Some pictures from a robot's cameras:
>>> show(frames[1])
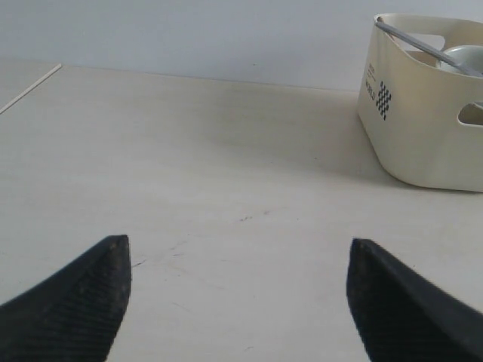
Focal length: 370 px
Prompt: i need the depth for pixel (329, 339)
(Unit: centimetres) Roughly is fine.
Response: 28 centimeters

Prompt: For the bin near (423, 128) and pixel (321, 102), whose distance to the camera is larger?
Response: Pixel (321, 102)

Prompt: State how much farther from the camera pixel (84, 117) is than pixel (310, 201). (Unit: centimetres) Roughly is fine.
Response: 12 centimeters

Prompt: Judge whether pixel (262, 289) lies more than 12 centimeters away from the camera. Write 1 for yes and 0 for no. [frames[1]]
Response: 1

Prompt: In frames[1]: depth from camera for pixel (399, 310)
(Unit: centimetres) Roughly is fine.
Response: 9 centimeters

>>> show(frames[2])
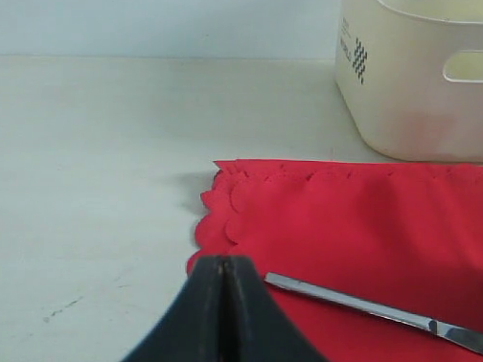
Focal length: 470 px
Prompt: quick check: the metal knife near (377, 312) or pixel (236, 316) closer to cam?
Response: Pixel (236, 316)

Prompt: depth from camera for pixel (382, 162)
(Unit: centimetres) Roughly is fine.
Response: 47 centimeters

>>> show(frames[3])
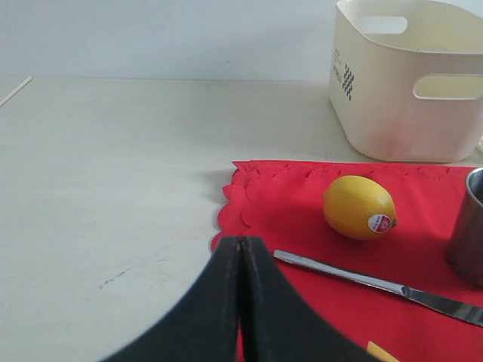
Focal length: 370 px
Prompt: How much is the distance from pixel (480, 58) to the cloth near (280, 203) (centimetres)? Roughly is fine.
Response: 24 centimeters

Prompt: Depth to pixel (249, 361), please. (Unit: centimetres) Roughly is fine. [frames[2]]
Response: 7 centimeters

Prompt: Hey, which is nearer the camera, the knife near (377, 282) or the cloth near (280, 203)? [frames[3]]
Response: The knife

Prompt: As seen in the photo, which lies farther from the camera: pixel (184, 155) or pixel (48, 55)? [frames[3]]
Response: Pixel (48, 55)

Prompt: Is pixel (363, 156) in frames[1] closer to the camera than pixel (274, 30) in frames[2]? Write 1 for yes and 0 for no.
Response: 1

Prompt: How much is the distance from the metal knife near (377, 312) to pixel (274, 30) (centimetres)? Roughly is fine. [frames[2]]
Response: 45 centimeters

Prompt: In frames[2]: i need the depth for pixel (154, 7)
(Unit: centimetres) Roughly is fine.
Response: 63 centimeters

